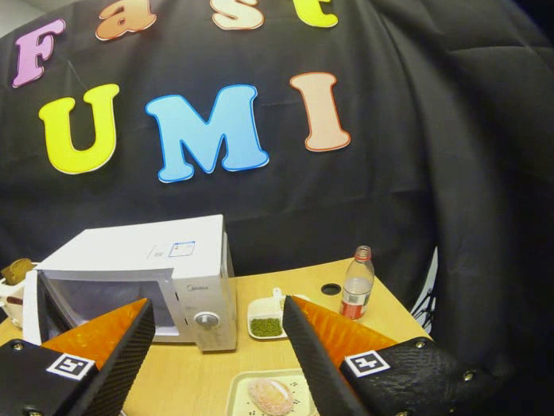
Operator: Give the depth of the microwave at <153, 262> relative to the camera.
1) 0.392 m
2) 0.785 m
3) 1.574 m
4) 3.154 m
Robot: 1
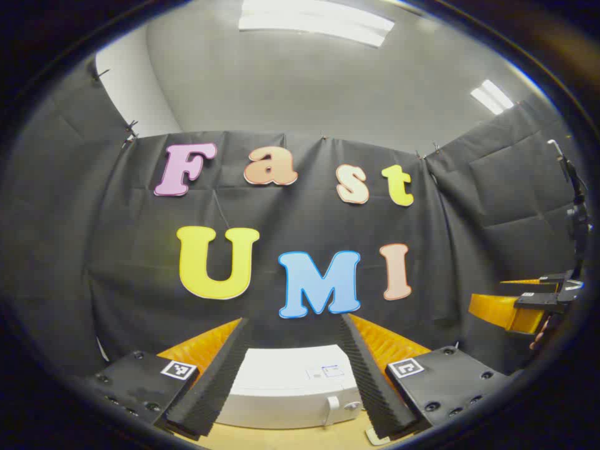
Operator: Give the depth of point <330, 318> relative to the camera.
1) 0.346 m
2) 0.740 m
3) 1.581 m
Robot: 2
